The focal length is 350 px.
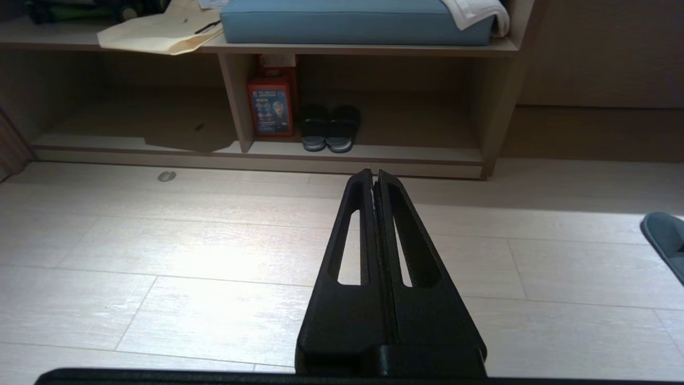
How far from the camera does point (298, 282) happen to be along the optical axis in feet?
2.883

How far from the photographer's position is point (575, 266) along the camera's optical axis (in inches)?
35.60

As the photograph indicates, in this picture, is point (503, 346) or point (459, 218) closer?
point (503, 346)

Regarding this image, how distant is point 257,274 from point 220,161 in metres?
0.480

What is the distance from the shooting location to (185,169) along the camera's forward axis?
1.226m

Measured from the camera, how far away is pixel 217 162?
1204 millimetres

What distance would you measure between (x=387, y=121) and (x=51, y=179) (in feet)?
3.969

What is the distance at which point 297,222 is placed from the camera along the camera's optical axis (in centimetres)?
103.3

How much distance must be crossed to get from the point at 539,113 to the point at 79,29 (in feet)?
5.536

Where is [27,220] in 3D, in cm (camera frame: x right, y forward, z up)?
(-96.9, 105.5, -7.5)

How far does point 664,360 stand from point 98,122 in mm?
1840

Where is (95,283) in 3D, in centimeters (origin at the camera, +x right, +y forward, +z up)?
(-63.4, 88.1, -22.6)

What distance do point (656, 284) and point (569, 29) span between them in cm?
95.7

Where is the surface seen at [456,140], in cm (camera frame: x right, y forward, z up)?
(39.1, 120.5, 19.0)

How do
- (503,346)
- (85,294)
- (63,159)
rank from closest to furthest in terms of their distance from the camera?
1. (503,346)
2. (85,294)
3. (63,159)

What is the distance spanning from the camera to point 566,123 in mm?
1399

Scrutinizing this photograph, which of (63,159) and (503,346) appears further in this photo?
(63,159)

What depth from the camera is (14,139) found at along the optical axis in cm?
119.3

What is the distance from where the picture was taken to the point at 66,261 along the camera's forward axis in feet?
3.077

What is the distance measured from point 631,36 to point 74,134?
210.6 centimetres

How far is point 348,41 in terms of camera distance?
36.45 inches

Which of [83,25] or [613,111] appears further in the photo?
[613,111]

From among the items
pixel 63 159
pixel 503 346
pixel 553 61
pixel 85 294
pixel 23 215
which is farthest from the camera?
pixel 553 61
